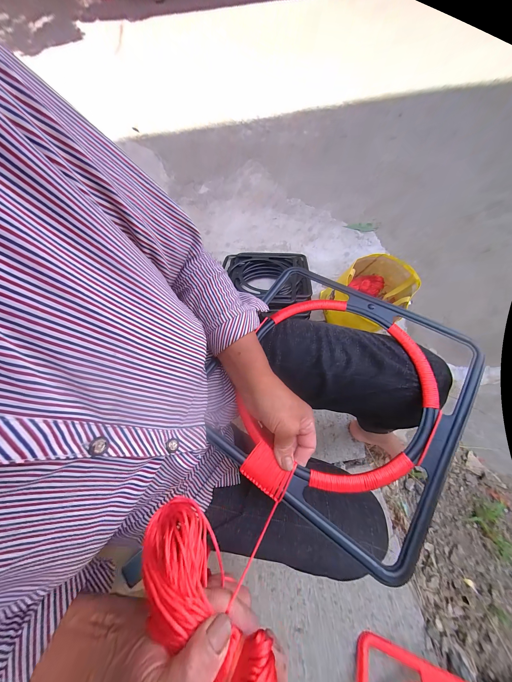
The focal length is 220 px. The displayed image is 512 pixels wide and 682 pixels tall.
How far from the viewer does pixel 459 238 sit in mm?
1010

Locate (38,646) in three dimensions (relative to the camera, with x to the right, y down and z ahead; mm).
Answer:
(-186, 261, 184)

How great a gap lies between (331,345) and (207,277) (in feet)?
0.66

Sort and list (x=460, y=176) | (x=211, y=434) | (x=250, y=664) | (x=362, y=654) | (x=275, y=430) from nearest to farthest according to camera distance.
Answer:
(x=250, y=664)
(x=275, y=430)
(x=211, y=434)
(x=362, y=654)
(x=460, y=176)

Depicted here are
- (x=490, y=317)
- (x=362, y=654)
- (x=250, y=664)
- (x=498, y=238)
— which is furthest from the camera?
(x=498, y=238)

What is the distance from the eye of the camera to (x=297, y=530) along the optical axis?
29.9 cm

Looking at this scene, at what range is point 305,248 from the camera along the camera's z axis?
3.386ft

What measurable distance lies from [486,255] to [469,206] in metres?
0.31

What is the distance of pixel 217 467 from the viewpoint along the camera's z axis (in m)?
0.31

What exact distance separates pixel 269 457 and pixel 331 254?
975mm

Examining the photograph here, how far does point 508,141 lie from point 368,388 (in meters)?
1.50

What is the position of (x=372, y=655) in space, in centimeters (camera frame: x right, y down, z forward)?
(27.8, 75.3, 51.6)

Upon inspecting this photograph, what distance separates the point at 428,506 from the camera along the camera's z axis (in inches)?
9.82

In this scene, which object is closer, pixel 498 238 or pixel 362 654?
pixel 362 654

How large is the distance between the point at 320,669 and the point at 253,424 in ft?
2.35

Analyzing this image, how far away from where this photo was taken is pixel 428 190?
1148 mm

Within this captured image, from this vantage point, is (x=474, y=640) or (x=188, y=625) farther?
(x=474, y=640)

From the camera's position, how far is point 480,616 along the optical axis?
534 mm

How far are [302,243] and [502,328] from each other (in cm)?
86.9

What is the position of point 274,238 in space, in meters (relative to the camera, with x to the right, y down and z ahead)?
(0.089, -0.500, 1.053)

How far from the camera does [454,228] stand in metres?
1.02

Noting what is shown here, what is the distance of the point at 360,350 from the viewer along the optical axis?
31.5 cm

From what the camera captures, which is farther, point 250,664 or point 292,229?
point 292,229
